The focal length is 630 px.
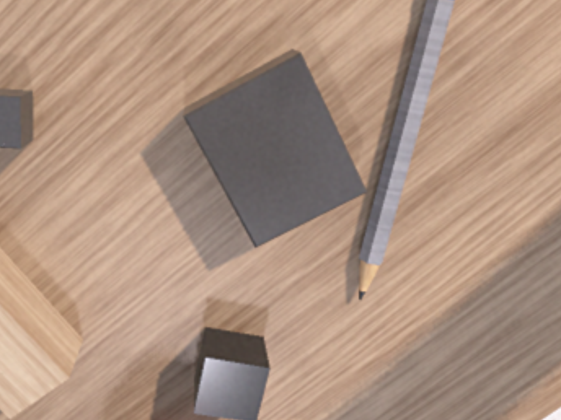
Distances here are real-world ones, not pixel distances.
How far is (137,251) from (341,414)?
0.117 meters

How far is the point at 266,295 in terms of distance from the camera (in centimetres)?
26.1

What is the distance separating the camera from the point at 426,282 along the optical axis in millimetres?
268

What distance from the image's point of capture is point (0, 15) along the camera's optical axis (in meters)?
0.215

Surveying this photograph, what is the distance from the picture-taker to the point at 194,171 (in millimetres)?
242

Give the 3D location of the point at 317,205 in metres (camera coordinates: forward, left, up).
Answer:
(0.228, -0.013, 0.001)

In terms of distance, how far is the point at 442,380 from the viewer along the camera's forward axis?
28.3 centimetres

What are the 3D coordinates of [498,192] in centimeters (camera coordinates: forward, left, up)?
(26.0, -8.5, 0.7)

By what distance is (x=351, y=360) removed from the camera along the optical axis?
275mm

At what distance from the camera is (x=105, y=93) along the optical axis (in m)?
0.228

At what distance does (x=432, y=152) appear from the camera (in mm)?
251

